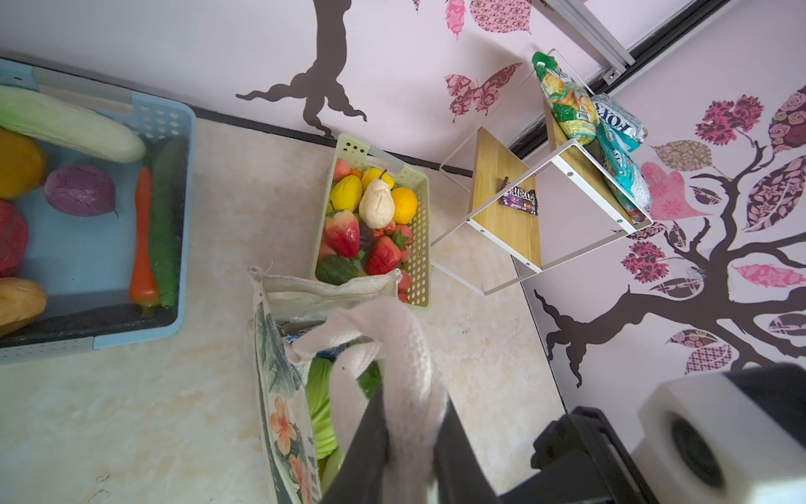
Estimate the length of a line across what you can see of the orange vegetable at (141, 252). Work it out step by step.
True size ≈ 16.2 cm
Edges: (137, 182), (145, 317)
Apparent size = √((145 - 137)² + (317 - 182)²) = 135 px
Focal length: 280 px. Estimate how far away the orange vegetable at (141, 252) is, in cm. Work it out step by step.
Depth = focal length × true size / apparent size = 280 × 16.2 / 135 = 33.6 cm
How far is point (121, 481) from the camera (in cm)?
28.7
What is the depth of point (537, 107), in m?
0.760
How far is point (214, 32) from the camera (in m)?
0.419
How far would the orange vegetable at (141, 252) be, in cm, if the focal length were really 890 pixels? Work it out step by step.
Depth = focal length × true size / apparent size = 890 × 16.2 / 135 = 106.8 cm
